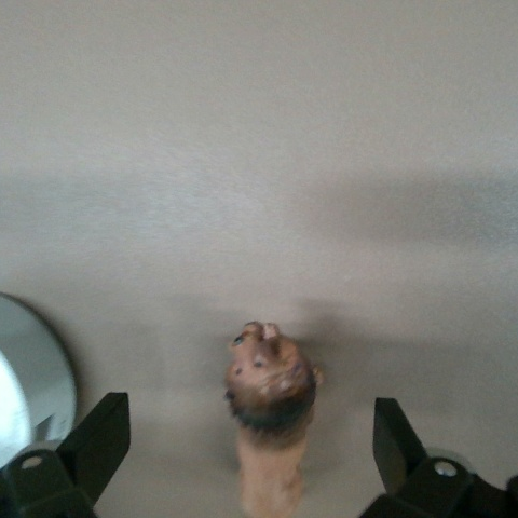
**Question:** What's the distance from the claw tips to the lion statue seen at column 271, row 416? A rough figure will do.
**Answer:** 1 inch

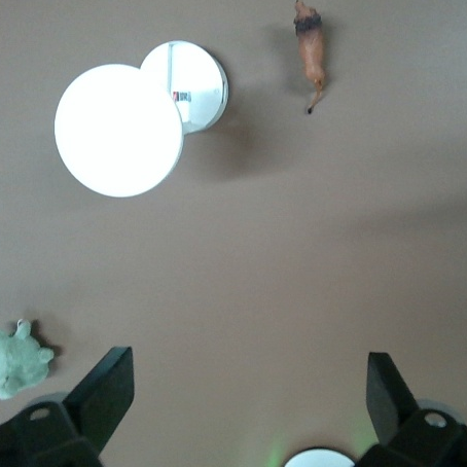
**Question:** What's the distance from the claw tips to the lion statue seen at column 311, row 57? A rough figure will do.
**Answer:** 17 inches

